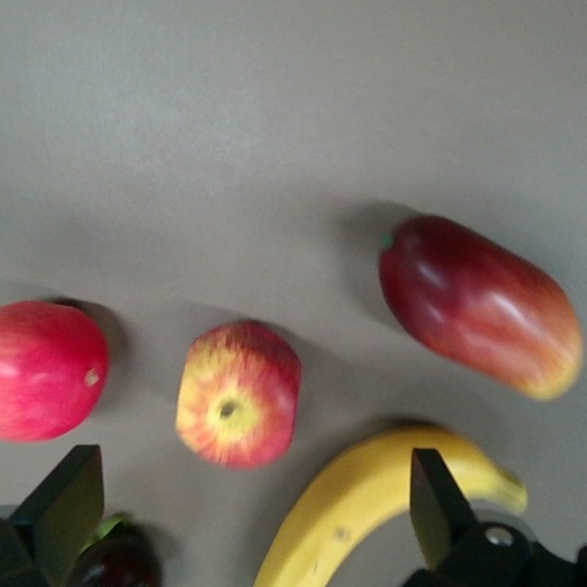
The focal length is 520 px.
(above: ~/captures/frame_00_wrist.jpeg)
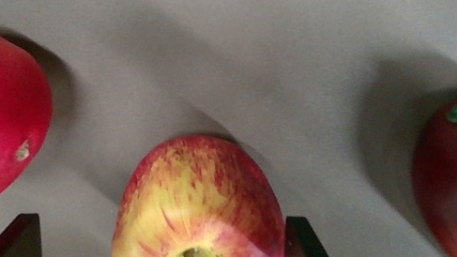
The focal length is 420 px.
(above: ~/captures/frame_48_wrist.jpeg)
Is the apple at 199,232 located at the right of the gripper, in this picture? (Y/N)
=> Y
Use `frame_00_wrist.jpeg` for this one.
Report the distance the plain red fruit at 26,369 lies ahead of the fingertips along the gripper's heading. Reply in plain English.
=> Projected onto the approach axis, the distance from the fingertips to the plain red fruit at 26,369 comes to 9.2 centimeters.
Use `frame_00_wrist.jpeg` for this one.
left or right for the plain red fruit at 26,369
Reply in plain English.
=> The lateral correction needed for the plain red fruit at 26,369 is to the left.
